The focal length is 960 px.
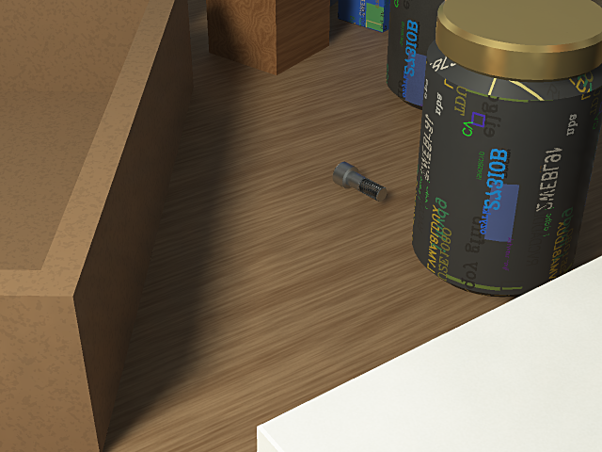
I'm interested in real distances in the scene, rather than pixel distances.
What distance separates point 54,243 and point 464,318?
179 mm

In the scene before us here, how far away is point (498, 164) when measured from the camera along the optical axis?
0.381 m

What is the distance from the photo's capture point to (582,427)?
0.797ft

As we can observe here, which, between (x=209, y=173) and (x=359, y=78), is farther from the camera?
(x=359, y=78)

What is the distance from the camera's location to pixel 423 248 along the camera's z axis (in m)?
0.430

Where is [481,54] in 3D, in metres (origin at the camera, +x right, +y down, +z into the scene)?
(0.068, -0.065, 0.364)

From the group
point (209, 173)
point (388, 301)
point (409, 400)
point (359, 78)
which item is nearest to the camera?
point (409, 400)

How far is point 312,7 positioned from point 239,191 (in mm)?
175

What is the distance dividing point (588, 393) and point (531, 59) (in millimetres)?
149

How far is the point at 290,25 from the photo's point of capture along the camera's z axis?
0.602m

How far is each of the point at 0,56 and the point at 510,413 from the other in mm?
426

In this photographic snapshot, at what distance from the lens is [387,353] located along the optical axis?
0.395 m

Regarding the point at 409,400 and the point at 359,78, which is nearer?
the point at 409,400

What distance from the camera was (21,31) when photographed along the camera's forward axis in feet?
1.845

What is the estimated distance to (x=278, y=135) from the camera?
0.545m

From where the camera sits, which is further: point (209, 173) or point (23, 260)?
point (209, 173)

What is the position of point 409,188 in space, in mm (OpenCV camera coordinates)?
(56, -19, 499)

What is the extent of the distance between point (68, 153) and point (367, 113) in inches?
6.83

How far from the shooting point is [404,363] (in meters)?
0.263

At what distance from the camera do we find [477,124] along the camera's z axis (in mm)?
376

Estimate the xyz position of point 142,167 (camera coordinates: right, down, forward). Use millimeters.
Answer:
(-70, -26, 425)

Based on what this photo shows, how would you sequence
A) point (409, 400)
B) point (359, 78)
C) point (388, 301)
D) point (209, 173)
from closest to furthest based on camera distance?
point (409, 400) < point (388, 301) < point (209, 173) < point (359, 78)

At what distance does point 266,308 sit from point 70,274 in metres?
0.122
